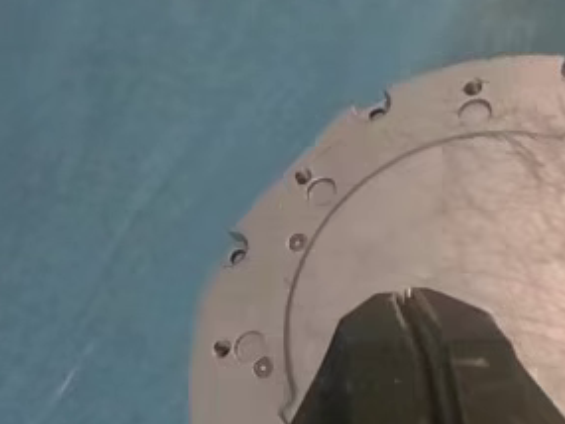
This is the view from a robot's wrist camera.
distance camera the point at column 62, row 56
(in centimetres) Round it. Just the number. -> 25
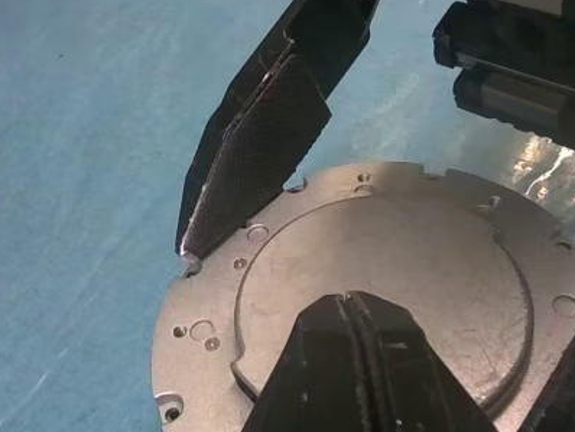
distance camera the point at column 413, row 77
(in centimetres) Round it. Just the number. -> 24
